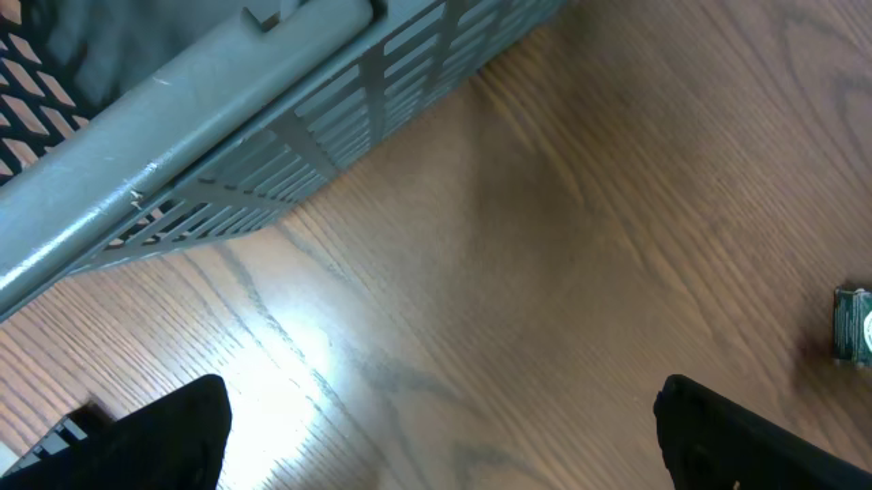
Prompt: Is the gripper to the left of the grey basket located at <250, 113> in the image? (Y/N)
Response: N.

Prompt: By how much, and which way, is the green packet located at <852, 308> off to the side of the gripper?
Response: Right by 0.349 m.

Prompt: If the hand keeps moving straight where it points, how far until the fingertips are level with the green packet located at <852, 308>?
Response: 0.240 m.

Prompt: what is distance of the grey basket located at <250, 113> to the camera
Response: 0.115 m.

Prompt: Self-check: in my camera frame, up or down to aim at the grey basket located at <250, 113>?
Response: Up.

